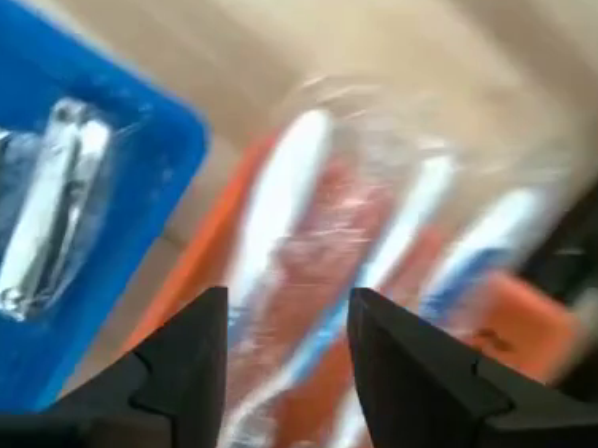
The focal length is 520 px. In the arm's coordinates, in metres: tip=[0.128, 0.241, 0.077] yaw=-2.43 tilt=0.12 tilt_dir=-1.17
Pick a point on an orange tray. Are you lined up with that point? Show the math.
Orange tray: pixel (193, 275)
Going straight down, the gripper lands at: (272, 254)
Error right in the picture ≈ -0.022 m
Error up in the picture ≈ -0.005 m
Picture right, in the arm's axes = (cos(yaw), sin(yaw)) = (cos(-2.43), sin(-2.43)) = (-0.757, -0.653)
Picture up, in the arm's axes = (-sin(yaw), cos(yaw)) = (0.653, -0.757)
Move = error right * picture right + error up * picture up = -0.022 * (-0.757, -0.653) + (-0.005) * (0.653, -0.757) = (0.013, 0.018) m
Goal = tip + move = (0.128, 0.241) + (0.013, 0.018) = (0.141, 0.259) m
Length of the move = sqrt(0.013^2 + 0.018^2) = 0.022 m
Lined up (within 0.02 m)? 0.022 >= 0.02, so no
